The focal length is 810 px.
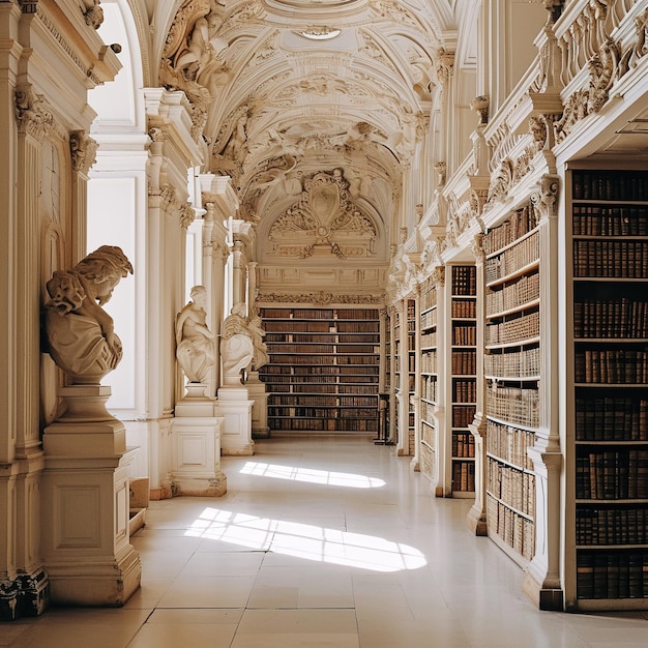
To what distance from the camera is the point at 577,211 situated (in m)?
5.77

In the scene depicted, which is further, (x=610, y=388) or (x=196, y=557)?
(x=196, y=557)

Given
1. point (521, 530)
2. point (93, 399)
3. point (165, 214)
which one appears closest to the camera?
point (93, 399)

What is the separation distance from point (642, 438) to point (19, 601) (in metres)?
4.32

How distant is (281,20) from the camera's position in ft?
44.3

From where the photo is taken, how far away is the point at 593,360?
5.71 metres

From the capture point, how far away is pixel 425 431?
12391mm

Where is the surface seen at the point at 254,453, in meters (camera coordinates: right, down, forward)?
(-1.37, 2.55, 15.99)

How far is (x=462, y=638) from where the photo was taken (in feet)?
16.2

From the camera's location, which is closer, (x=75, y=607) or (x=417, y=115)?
(x=75, y=607)

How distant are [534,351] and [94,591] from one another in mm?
3715

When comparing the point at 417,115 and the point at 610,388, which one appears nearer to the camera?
the point at 610,388

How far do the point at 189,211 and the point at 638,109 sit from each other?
26.4 ft

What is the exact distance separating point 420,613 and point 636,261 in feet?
9.44

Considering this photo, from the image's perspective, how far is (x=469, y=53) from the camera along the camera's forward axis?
10.7 meters

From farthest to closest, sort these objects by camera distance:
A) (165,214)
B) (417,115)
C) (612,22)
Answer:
(417,115) > (165,214) > (612,22)

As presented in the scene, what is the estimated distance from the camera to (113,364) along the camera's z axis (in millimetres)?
5809

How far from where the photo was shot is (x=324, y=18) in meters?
13.5

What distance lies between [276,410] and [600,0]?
698 inches

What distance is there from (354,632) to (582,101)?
11.9 ft

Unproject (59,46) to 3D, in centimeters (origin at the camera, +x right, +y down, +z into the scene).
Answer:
(-186, -195, 571)

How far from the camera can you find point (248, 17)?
13.2 metres

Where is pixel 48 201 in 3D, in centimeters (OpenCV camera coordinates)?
(-198, -88, 583)
